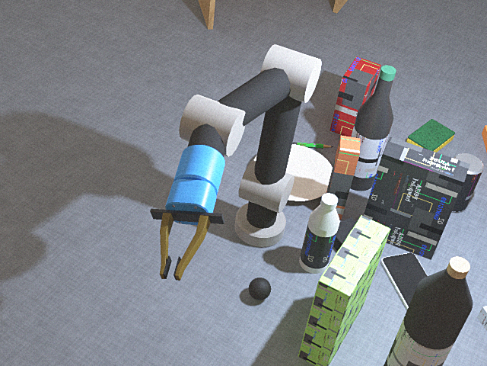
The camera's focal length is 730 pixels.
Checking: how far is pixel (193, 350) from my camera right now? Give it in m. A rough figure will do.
Around 1.3 m
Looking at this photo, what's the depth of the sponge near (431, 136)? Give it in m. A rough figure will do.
Around 1.8 m
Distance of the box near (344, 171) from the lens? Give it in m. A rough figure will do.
Around 1.5 m
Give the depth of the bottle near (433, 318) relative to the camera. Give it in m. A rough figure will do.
Around 1.1 m
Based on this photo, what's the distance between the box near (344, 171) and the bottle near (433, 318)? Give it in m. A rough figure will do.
Around 0.4 m
